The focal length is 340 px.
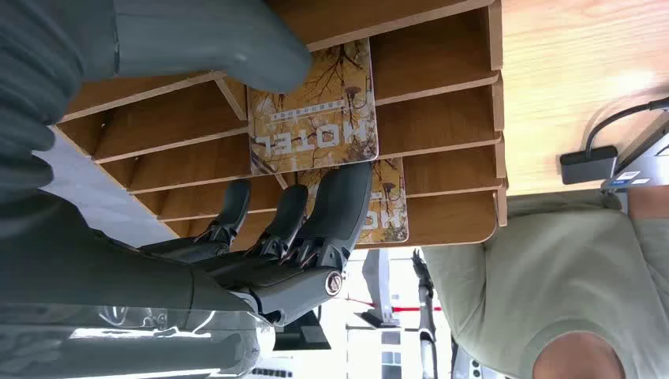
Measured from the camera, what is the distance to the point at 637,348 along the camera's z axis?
49.6 centimetres

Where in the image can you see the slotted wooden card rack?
(442, 79)

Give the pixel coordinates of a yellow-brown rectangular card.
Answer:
(313, 110)

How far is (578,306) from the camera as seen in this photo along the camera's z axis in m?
0.519
